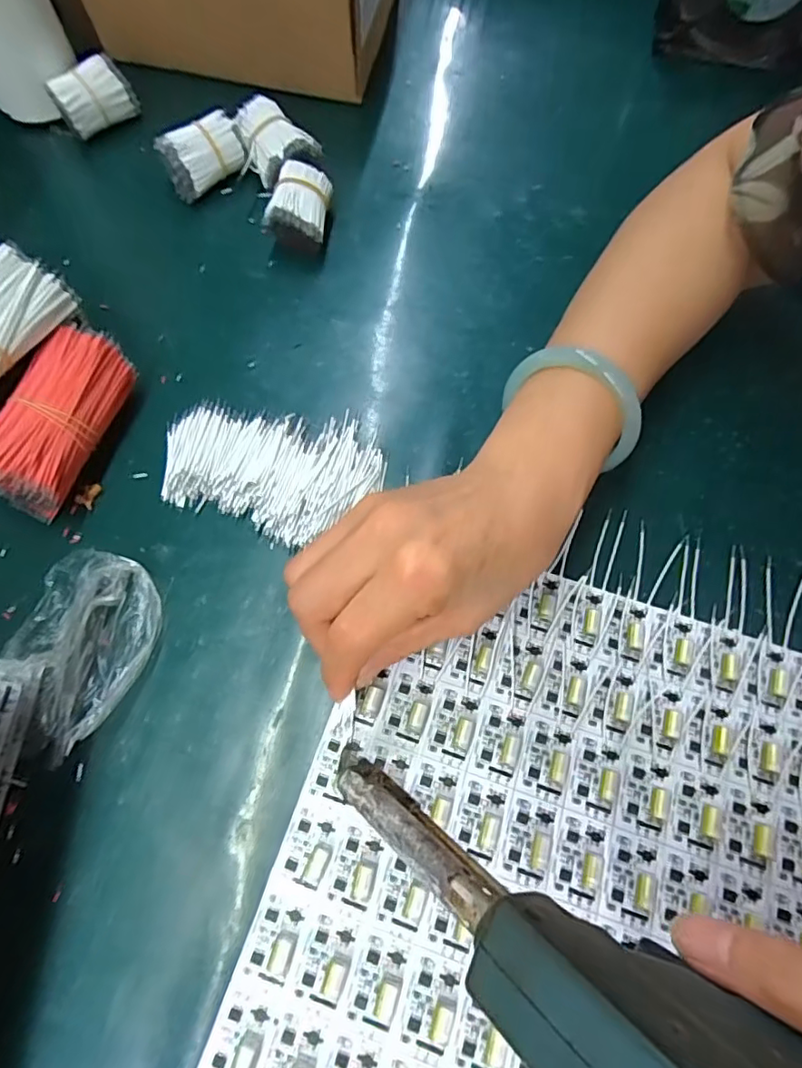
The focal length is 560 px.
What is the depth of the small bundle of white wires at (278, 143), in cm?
38.0
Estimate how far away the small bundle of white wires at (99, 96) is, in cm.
38.7
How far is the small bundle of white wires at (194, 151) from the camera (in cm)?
37.5
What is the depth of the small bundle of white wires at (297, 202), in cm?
36.2
